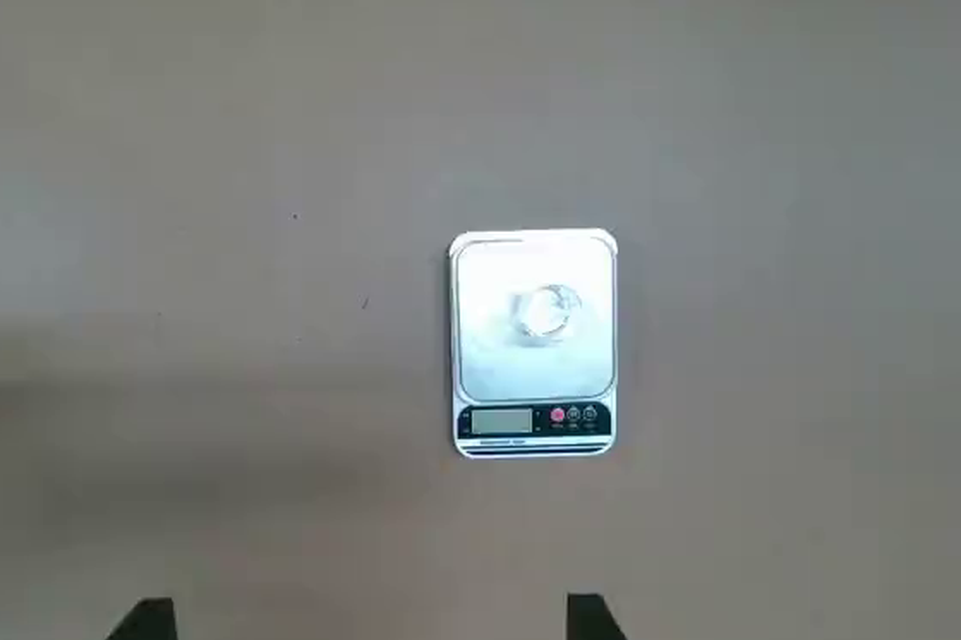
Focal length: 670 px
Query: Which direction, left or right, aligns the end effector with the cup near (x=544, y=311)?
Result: Right
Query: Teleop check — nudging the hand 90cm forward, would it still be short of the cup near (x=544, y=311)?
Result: Nope
